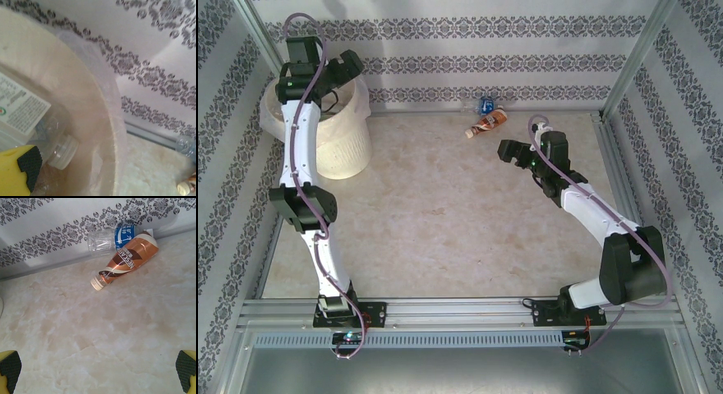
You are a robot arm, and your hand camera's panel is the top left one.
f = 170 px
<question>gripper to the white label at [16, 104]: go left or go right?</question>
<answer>Left.</answer>
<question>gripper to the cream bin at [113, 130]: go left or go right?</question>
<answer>Left.</answer>
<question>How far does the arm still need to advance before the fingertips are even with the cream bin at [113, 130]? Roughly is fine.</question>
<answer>6 cm.</answer>
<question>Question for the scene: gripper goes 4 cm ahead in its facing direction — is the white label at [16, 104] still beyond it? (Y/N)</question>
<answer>Y.</answer>
